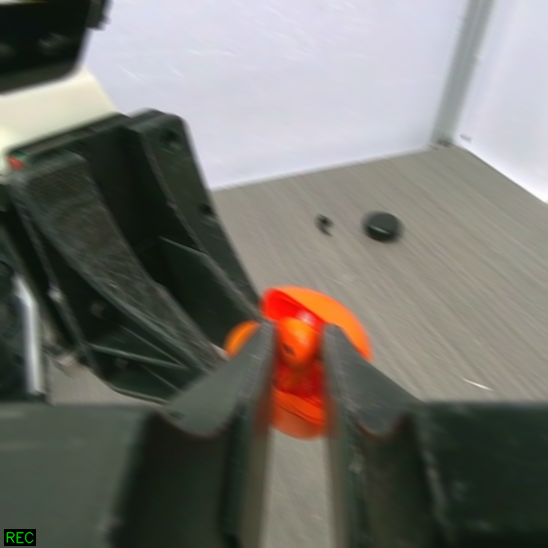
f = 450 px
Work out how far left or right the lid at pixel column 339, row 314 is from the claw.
0.015 metres right
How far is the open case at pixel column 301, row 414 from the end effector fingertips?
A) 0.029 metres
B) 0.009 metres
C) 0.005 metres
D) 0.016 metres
A
